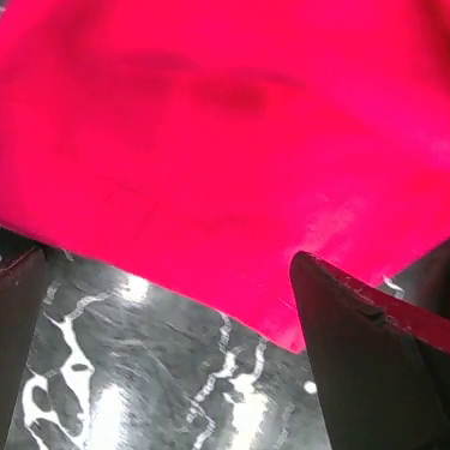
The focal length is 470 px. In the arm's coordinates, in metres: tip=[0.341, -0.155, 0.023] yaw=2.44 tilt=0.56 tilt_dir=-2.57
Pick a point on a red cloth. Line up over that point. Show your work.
Red cloth: at (202, 99)
Spot straight below the gripper: (162, 253)
Gap right in the image: about 0.011 m
Gap up in the image: about 0.052 m
Image right, in the arm's axes = (cos(yaw), sin(yaw)) = (cos(2.44), sin(2.44)) = (-0.764, 0.645)
Image up, in the arm's axes = (-sin(yaw), cos(yaw)) = (-0.645, -0.764)
Move = gap right * image right + gap up * image up = 0.011 * (-0.764, 0.645) + 0.052 * (-0.645, -0.764) = (-0.042, -0.033) m
Target = tip + move = (0.341, -0.155) + (-0.042, -0.033) = (0.299, -0.188) m
Length of the move = sqrt((-0.042)^2 + (-0.033)^2) = 0.053 m
Lined up before the move (within 0.02 m)? 0.053 >= 0.02, so no
